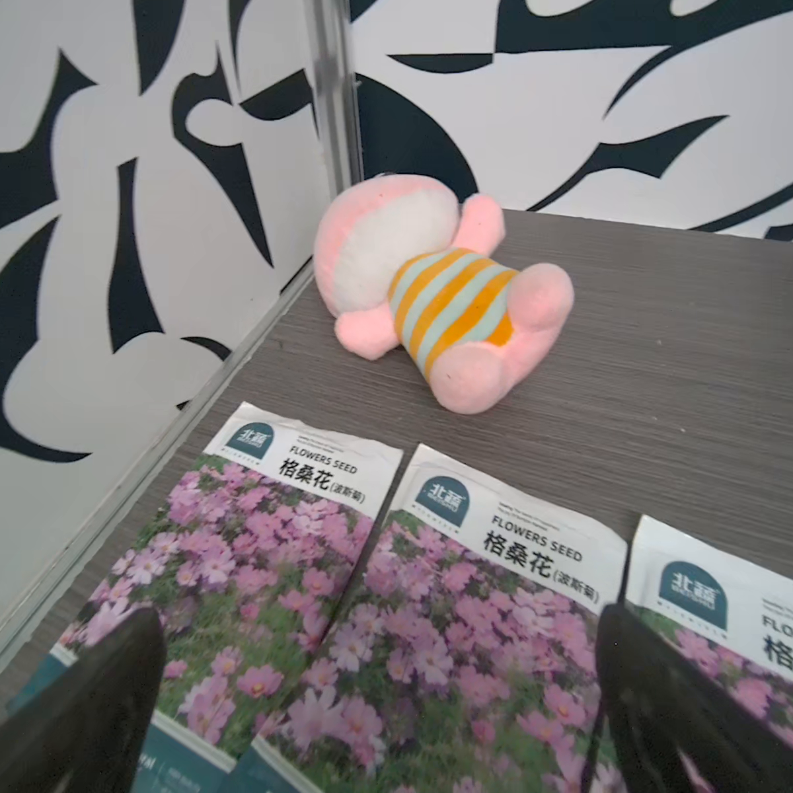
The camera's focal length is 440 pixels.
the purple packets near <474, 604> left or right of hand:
Right.
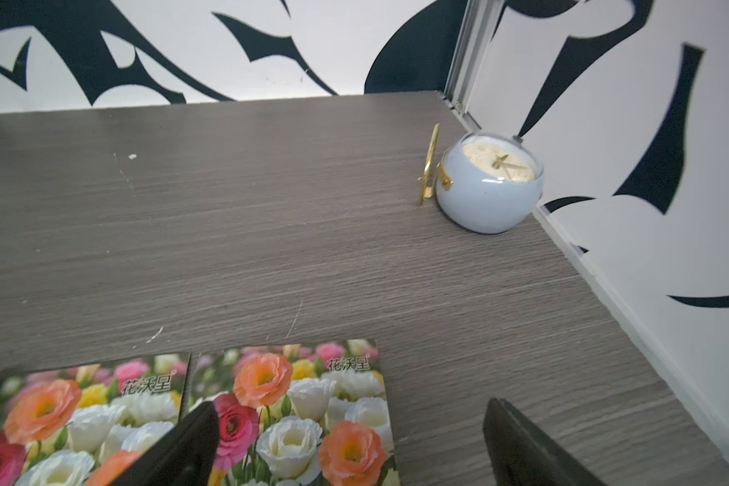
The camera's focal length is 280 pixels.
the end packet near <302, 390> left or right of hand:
Left.
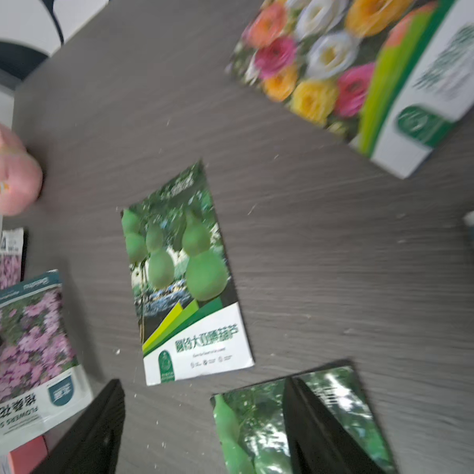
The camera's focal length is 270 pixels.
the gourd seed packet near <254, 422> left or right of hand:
Right.
